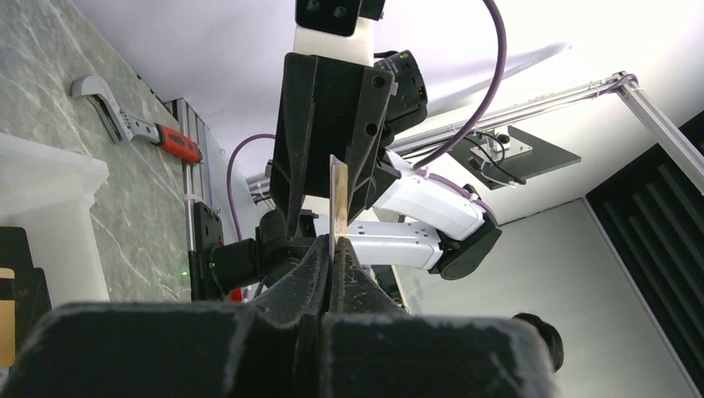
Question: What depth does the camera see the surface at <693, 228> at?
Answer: 88.1 in

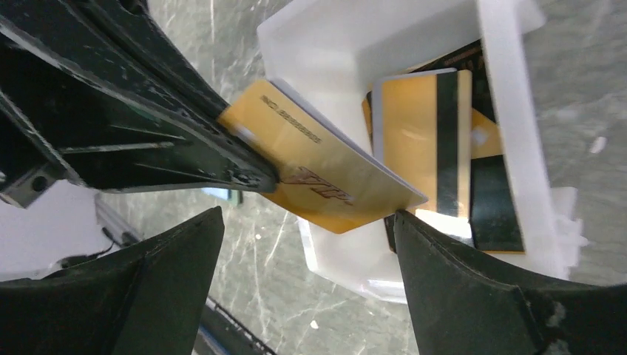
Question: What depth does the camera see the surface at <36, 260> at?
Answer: 28.1 in

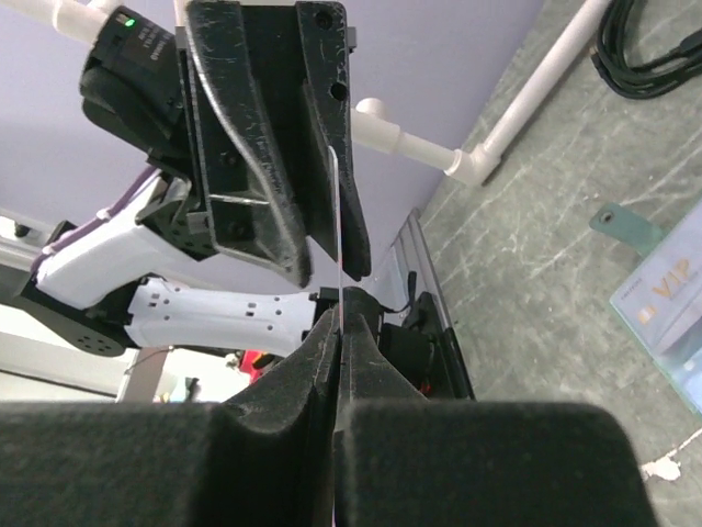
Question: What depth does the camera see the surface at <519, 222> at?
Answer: 19.0 in

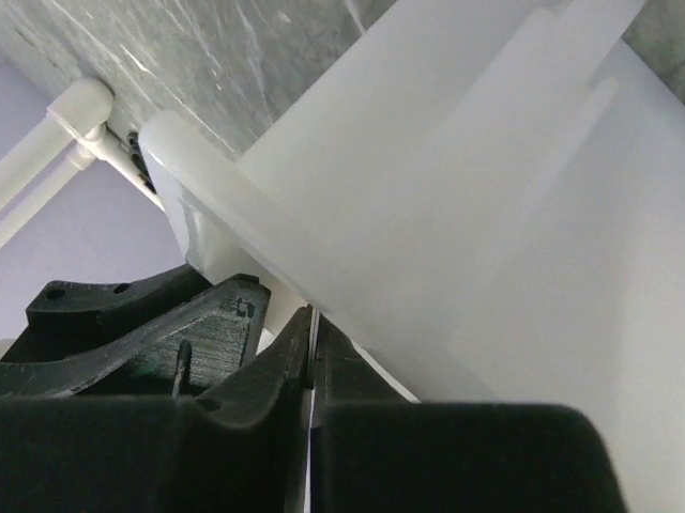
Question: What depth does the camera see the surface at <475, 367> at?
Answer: 3.1 in

